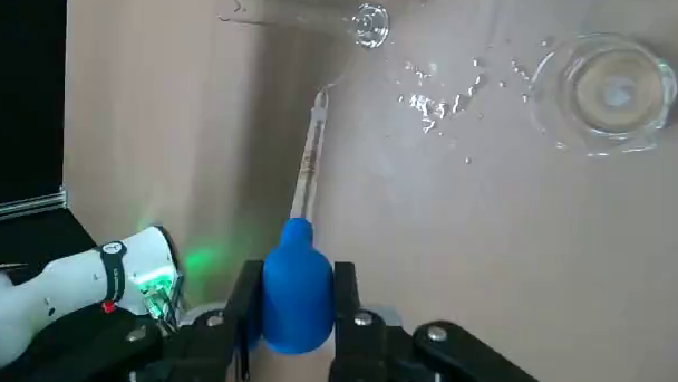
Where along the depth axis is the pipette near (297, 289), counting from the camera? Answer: I'd say 13.2 cm.
